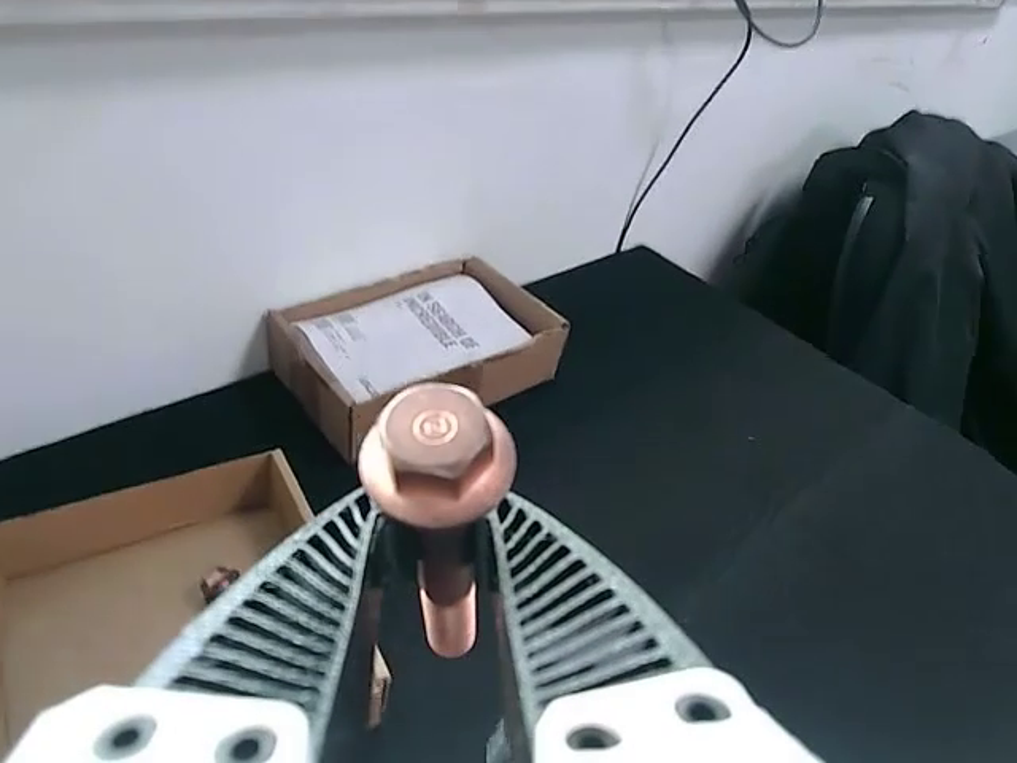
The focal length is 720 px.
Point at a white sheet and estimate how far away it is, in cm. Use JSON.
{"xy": [406, 336], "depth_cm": 53.4}
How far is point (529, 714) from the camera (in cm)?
7.9
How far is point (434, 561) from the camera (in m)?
0.12
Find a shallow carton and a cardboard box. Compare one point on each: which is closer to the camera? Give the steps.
Shallow carton: at (493, 369), depth ~ 53.8 cm
Cardboard box: at (142, 504), depth ~ 37.6 cm
Depths: 37.6 < 53.8
Closer: cardboard box
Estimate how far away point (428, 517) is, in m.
0.10
